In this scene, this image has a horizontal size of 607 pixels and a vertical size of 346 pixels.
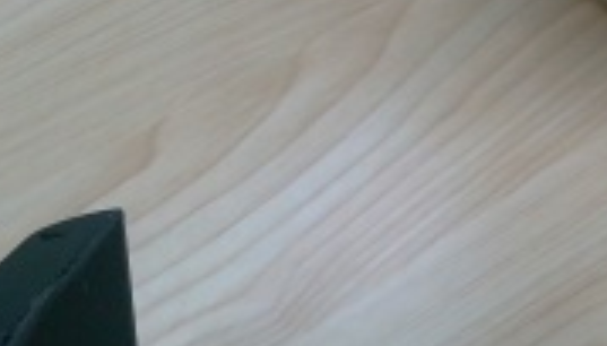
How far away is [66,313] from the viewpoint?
0.273 ft

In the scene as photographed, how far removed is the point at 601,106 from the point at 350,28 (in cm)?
8.4

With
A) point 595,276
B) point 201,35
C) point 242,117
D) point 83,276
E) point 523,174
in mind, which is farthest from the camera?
point 201,35

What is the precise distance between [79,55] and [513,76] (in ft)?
0.458

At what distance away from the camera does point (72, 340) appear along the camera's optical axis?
3.34 inches

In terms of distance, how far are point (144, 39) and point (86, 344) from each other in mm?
178

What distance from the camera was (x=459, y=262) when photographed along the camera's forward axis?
18.7cm

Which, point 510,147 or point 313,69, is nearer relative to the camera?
point 510,147

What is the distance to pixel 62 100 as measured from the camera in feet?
0.776

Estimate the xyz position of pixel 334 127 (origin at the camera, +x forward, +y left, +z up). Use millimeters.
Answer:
(220, -9, 13)

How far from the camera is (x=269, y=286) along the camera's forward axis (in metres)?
0.187

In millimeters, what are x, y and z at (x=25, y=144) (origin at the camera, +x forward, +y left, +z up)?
(226, 83, 8)

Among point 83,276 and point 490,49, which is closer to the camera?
point 83,276

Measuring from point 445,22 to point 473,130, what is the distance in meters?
0.048

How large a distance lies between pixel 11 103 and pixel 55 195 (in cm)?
4.3

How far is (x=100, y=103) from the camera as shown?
0.769 feet

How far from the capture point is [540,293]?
179 millimetres

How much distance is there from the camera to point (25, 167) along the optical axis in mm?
220

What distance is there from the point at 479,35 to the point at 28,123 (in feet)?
0.473

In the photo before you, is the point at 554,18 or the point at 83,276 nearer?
the point at 83,276

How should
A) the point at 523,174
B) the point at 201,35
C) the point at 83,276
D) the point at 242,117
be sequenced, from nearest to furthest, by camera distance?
the point at 83,276 → the point at 523,174 → the point at 242,117 → the point at 201,35

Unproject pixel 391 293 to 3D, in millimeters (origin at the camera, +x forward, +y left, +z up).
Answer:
(183, -22, -30)

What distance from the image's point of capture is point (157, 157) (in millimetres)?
218
